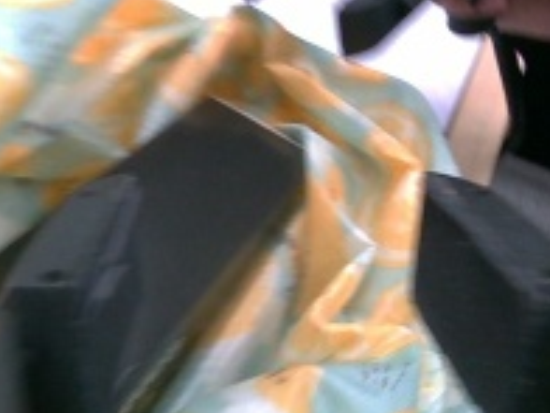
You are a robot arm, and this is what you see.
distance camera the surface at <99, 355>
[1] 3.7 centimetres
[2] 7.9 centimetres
[2] 7.9 centimetres
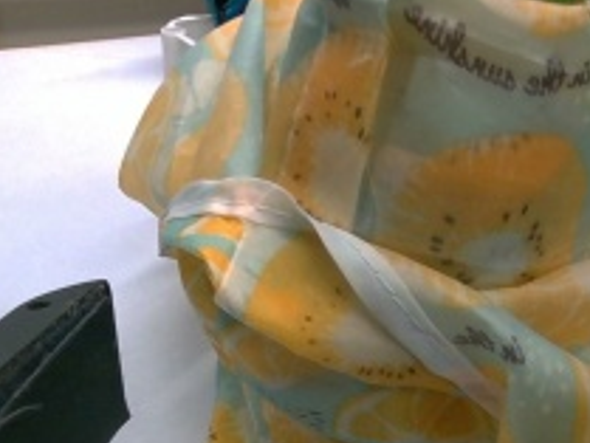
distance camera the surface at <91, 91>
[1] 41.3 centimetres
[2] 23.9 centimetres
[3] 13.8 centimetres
[1] 41.3 centimetres
